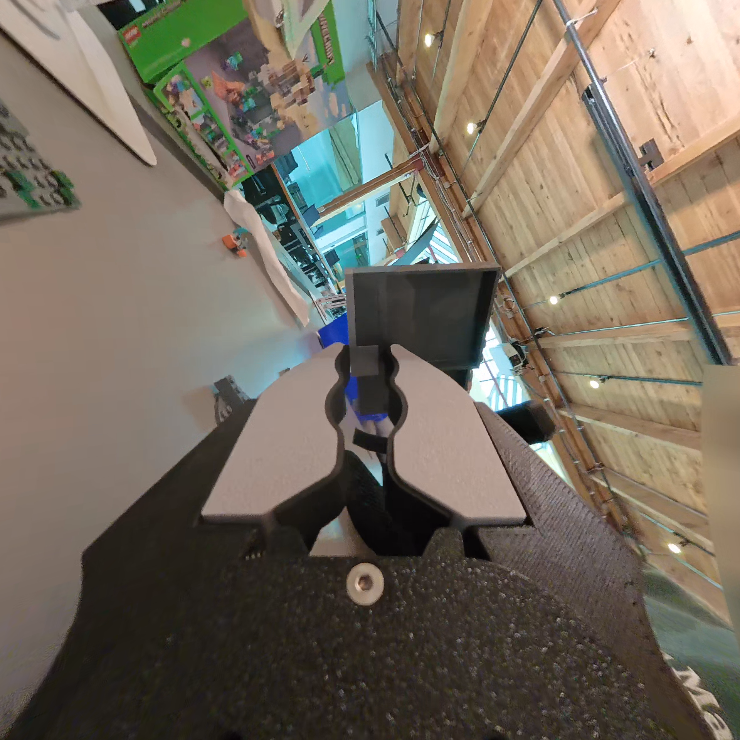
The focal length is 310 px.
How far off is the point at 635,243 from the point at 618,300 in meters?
0.690

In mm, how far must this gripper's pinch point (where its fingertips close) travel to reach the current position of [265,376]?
200

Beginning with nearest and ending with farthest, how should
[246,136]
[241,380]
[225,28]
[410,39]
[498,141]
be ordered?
[241,380]
[225,28]
[246,136]
[498,141]
[410,39]

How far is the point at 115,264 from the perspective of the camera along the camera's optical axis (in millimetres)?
179

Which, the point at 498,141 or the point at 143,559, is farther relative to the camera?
the point at 498,141

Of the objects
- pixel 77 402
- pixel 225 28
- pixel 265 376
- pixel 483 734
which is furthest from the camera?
pixel 225 28

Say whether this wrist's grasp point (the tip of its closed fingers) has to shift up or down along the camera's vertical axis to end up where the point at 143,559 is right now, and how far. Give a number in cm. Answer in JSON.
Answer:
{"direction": "down", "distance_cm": 4.3}

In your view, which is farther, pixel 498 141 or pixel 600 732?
pixel 498 141

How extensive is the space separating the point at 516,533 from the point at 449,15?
5.726 m

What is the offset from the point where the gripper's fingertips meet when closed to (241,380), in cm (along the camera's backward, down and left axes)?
(-11.7, 1.9, 10.6)

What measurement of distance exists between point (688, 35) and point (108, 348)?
343.1cm

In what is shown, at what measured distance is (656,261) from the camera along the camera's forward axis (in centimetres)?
275.8

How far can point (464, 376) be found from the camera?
0.160 m

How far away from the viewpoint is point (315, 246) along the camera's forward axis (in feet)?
12.239

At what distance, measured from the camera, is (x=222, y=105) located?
1.461 feet

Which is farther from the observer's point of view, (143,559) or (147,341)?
(147,341)

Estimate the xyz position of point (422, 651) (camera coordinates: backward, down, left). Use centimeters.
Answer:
(-4.2, 3.8, -0.7)

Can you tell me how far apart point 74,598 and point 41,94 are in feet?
0.911

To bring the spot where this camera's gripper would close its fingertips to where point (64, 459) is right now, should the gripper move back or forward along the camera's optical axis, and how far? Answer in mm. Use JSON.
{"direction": "back", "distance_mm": 38}

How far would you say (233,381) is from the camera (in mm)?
215

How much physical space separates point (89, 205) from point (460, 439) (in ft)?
0.794

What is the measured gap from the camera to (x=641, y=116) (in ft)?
7.712

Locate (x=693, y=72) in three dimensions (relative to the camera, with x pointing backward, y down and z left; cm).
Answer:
(-197.9, -189.5, -205.9)

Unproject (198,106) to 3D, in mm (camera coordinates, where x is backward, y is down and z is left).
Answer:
(-429, -364, 237)

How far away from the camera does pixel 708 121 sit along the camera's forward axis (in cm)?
201.6

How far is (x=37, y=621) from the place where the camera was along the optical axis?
3.20 inches

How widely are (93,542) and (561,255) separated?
4.754m
